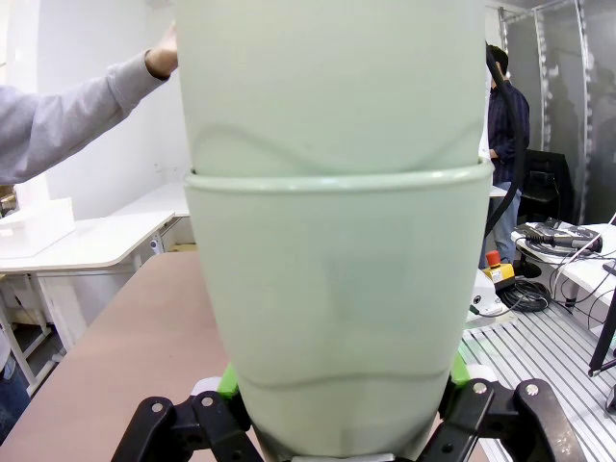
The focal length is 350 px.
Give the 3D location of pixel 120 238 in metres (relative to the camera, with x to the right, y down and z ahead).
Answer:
(-0.690, 0.002, 1.154)

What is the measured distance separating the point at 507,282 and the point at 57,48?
2403 millimetres

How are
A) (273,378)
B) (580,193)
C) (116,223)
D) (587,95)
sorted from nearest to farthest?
(273,378)
(116,223)
(587,95)
(580,193)

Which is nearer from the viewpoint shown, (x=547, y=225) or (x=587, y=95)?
(x=547, y=225)

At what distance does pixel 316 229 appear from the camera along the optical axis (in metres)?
0.064

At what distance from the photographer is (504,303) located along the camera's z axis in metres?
0.804

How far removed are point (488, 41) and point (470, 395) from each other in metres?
4.255

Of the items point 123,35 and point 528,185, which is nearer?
point 123,35

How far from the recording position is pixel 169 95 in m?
3.023

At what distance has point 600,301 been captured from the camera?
0.651 meters

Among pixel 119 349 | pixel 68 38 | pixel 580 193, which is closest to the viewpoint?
pixel 119 349

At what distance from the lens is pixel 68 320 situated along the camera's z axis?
5.876 feet

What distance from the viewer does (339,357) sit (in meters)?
0.075

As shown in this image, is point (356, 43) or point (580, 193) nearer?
point (356, 43)

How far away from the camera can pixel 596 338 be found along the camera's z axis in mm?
604

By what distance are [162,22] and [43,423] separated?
11.837 ft

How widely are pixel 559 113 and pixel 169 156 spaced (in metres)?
3.799

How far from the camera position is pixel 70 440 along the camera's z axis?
1.019ft

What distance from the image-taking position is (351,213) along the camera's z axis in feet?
0.203

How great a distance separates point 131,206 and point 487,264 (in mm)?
2118

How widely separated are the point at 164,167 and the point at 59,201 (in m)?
2.069

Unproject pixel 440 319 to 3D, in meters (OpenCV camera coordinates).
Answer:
(0.030, 0.019, 0.075)

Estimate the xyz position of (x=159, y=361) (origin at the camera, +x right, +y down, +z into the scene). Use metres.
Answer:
(-0.232, 0.191, 0.483)
